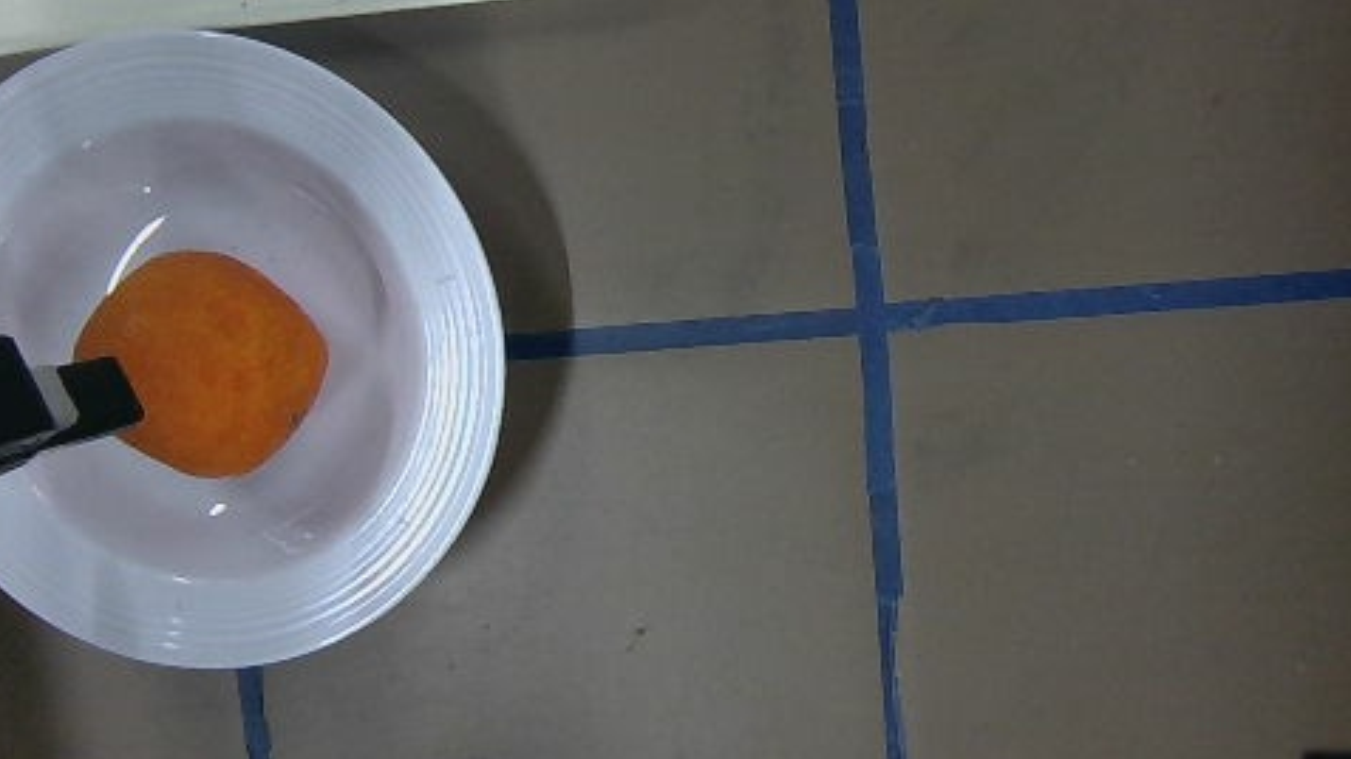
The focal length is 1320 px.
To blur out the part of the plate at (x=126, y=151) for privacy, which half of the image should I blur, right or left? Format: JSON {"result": "left"}
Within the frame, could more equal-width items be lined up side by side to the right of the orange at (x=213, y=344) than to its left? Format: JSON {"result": "yes"}
